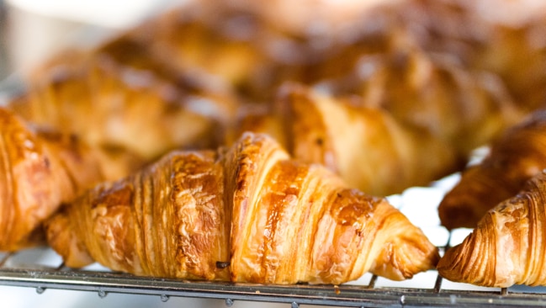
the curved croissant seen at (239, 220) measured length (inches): 5.7
